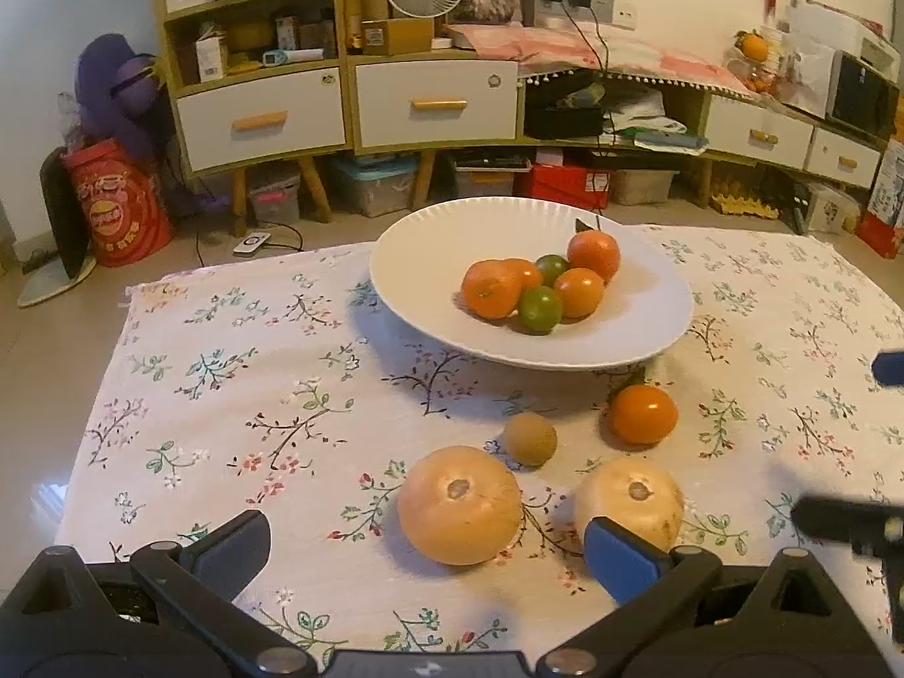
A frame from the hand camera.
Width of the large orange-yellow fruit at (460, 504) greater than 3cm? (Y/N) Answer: Y
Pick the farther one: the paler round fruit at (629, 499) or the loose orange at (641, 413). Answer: loose orange
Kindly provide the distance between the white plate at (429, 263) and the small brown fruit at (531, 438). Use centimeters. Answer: 16.1
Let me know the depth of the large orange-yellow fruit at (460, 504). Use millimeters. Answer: 186
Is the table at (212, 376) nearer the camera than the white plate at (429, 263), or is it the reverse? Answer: table
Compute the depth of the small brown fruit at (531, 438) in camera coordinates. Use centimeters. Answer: 23.5
